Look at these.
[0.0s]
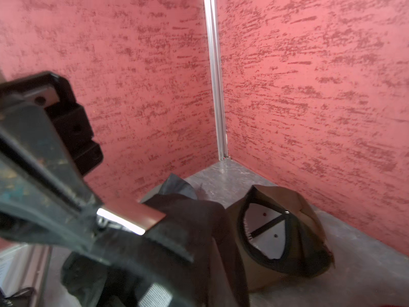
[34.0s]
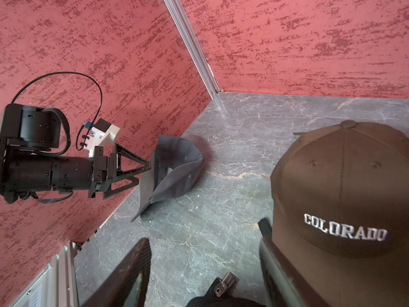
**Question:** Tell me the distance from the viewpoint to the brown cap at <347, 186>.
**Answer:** Approximately 0.186m.

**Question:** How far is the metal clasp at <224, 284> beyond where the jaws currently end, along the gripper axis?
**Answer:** Approximately 0.098m.

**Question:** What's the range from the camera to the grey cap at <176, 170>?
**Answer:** Approximately 0.391m.

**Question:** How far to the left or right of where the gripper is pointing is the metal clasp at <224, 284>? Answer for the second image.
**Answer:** Right 0.028m.

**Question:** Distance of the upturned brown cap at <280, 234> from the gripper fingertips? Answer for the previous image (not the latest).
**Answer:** Approximately 0.441m.

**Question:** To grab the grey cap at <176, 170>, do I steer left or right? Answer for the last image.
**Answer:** Left.

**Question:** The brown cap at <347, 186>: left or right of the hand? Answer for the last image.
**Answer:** Right.

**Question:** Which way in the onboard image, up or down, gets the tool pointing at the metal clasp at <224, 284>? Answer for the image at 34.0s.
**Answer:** Down.

